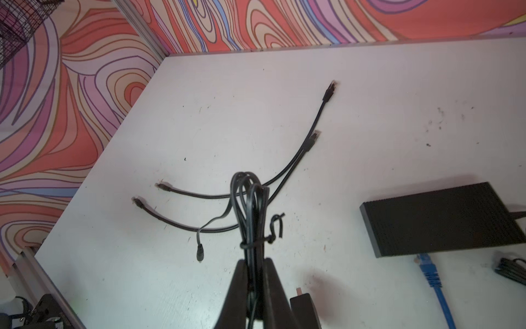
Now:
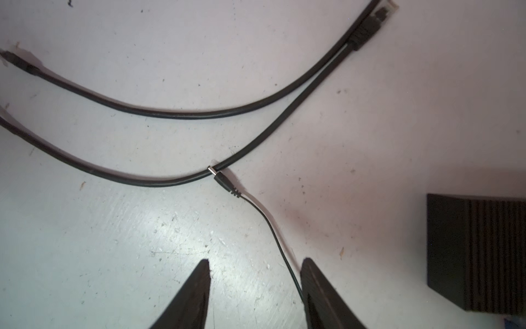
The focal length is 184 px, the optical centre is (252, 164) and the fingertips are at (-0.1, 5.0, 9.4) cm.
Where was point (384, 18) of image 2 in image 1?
[316, 137]
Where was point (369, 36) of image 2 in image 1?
[311, 145]
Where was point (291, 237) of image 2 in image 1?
[297, 245]
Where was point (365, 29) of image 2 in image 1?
[308, 143]
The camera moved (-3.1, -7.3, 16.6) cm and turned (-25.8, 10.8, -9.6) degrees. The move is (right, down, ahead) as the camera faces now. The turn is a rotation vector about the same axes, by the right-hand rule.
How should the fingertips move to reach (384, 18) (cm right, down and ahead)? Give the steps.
Match in image 1: (316, 137)
Lens distortion: small
Corrected for the turn = (316, 137) rotated by (25.8, -10.8, 9.6) degrees = (298, 54)
Parallax in x = 298 − 384 = -86 px
Pixels from centre = 298 − 252 = 46 px
Depth = (focal length × move right − pixels from centre × move ahead) ÷ parallax = (184 × (-3.1) − 46 × 16.6) ÷ (-86) = (-570.4 − 763.6) ÷ (-86) = -1334 ÷ (-86) = 15.5 cm
Right of the camera ≈ 11.2 cm
Down from the camera ≈ -11.5 cm
From the fingertips = (right, down, depth) − fingertips = (11.2, -11.5, 15.5) − (-0.1, 5.0, 9.4) = (11.3, -16.5, 6.1) cm
Between the fingers? no
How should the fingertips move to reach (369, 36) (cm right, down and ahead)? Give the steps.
Match in image 1: (311, 145)
Lens distortion: small
Corrected for the turn = (311, 145) rotated by (25.8, -10.8, 9.6) degrees = (290, 63)
Parallax in x = 290 − 369 = -79 px
Pixels from centre = 290 − 252 = 38 px
Depth = (focal length × move right − pixels from centre × move ahead) ÷ parallax = (184 × (-3.1) − 38 × 16.6) ÷ (-79) = (-570.4 − 630.8) ÷ (-79) = -1201.2 ÷ (-79) = 15.2 cm
Right of the camera ≈ 9.7 cm
Down from the camera ≈ -9.9 cm
From the fingertips = (right, down, depth) − fingertips = (9.7, -9.9, 15.2) − (-0.1, 5.0, 9.4) = (9.8, -14.9, 5.8) cm
Between the fingers? no
